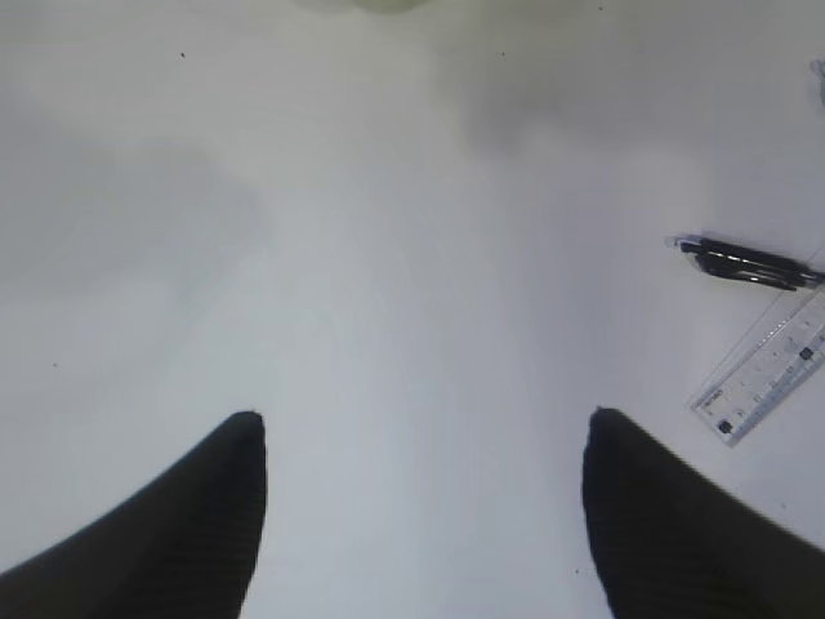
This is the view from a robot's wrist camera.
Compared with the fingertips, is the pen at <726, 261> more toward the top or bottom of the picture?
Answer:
top
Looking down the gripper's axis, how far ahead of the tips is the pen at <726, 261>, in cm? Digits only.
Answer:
18.0
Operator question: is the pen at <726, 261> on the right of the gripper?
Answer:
yep
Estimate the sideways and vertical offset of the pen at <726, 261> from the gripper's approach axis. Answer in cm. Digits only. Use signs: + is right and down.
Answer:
+14.2, +2.1
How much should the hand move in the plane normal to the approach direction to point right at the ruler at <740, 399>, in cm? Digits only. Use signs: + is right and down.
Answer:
+15.3, +8.5
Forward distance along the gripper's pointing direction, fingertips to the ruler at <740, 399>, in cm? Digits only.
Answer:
16.5
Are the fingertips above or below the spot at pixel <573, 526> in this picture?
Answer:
above
